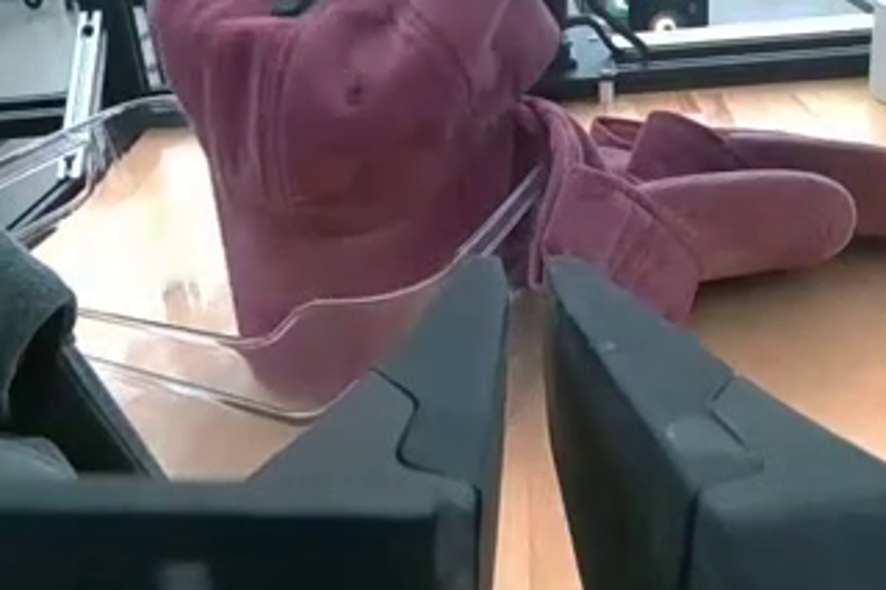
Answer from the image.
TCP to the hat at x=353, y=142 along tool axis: 0.204 m.
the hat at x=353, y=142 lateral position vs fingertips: 0.039 m to the left.
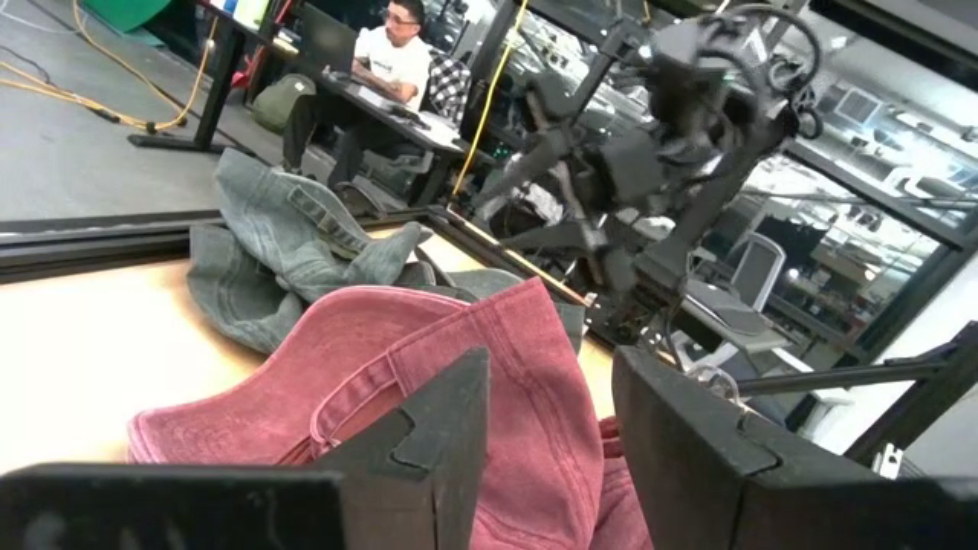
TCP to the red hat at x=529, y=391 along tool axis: 0.125 m.
